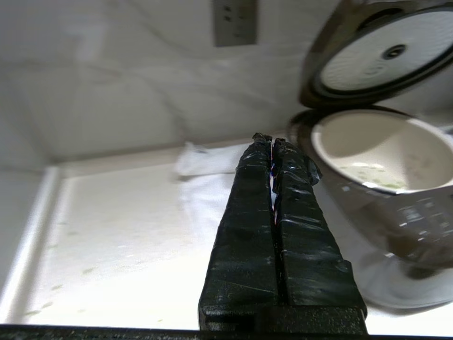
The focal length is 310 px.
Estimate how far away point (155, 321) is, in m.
0.454
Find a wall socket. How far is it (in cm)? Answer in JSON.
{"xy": [227, 29], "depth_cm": 59.6}
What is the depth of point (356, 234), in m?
0.386
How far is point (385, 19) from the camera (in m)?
0.352
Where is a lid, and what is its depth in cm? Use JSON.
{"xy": [373, 55], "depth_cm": 43.8}
